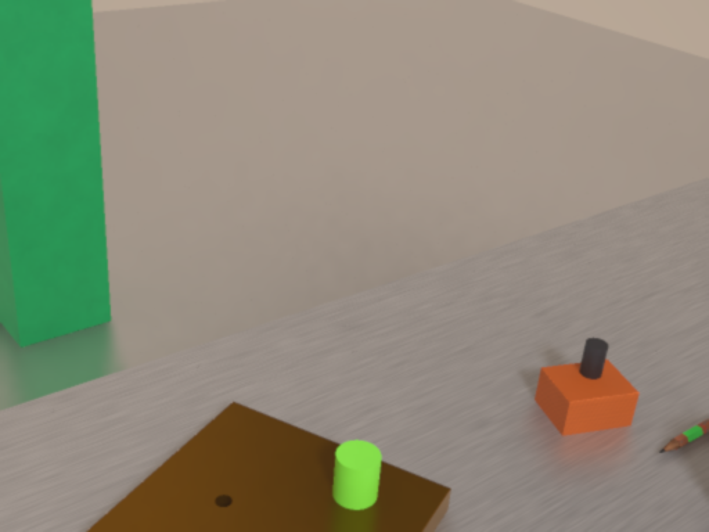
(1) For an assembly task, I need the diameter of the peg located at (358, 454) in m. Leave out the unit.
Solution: 0.03
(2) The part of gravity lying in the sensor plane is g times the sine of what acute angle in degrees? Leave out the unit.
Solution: 62
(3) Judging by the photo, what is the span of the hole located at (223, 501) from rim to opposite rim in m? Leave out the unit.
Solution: 0.01
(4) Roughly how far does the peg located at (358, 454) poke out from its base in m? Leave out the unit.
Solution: 0.03
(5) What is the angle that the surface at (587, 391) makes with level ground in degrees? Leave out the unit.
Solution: 1
